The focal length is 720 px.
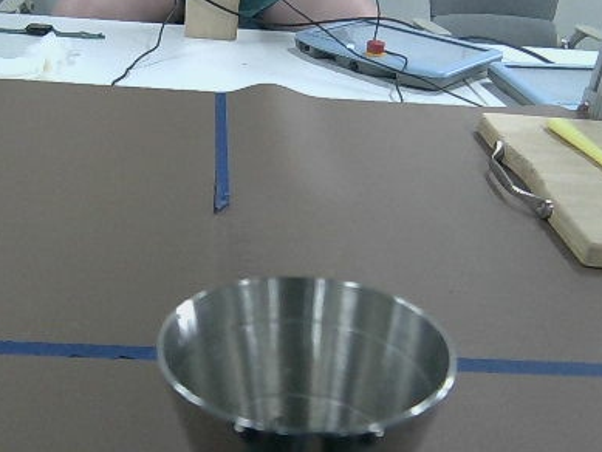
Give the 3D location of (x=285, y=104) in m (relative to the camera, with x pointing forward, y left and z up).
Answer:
(0.689, 0.015, 0.117)

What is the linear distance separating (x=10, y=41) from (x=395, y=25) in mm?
690

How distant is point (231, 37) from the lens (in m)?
1.277

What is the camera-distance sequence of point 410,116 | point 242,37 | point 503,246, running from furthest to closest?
point 242,37 → point 410,116 → point 503,246

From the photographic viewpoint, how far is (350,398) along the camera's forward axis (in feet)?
0.662

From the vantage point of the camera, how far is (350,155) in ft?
1.964

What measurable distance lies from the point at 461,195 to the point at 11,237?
32.3cm

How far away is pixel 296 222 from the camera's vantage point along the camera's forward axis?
1.606 feet

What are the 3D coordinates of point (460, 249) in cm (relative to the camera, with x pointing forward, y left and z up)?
(48.0, -10.3, -1.5)

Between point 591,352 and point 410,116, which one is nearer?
point 591,352

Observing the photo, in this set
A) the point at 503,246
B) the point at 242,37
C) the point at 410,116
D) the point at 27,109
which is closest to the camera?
the point at 503,246

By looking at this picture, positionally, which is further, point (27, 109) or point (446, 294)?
point (27, 109)

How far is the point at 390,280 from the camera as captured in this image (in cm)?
43.7

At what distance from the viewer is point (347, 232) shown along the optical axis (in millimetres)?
482

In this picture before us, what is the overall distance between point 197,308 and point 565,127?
1.699ft

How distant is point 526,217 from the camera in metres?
0.531

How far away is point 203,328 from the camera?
19.6cm

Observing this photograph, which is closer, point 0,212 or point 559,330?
point 559,330

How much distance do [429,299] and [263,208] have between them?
0.136 m

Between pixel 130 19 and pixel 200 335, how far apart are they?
4.301ft

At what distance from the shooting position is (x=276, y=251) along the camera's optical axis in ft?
1.483

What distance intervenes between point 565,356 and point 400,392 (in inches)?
9.11

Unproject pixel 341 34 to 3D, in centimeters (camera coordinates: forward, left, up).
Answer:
(125.3, -7.0, 33.3)
